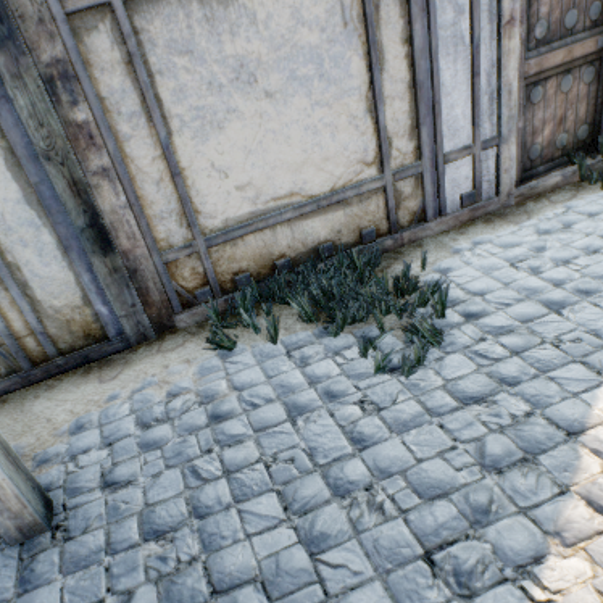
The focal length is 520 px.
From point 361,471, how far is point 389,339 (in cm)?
129

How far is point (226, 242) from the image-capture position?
4.58m

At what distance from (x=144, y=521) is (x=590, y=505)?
2291mm

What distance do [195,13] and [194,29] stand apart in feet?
0.31

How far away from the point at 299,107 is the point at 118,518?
11.0 feet

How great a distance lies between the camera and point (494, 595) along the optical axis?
2019 mm

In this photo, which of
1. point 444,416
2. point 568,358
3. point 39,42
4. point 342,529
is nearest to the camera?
point 342,529

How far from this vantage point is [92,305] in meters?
4.32

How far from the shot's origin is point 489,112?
501 cm

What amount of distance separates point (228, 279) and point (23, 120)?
1.92 meters

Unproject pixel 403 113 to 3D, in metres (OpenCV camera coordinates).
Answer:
(0.86, -1.55, 4.73)

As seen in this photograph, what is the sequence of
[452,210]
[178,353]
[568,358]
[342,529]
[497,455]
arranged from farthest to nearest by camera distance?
[452,210] → [178,353] → [568,358] → [497,455] → [342,529]

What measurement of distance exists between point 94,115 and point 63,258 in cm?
109

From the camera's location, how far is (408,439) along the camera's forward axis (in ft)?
9.53

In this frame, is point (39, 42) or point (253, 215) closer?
point (39, 42)

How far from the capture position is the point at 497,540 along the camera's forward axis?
224 cm

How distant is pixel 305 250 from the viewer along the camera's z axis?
4.88 meters

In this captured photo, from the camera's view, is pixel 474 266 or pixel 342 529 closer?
pixel 342 529

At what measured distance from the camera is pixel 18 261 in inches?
158

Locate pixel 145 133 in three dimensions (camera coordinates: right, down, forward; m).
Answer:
(-1.18, -1.22, 4.06)

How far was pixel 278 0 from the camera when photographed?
4.07 meters

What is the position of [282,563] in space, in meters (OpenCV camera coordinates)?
(-0.09, 1.28, 2.34)

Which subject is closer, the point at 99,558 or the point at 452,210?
the point at 99,558
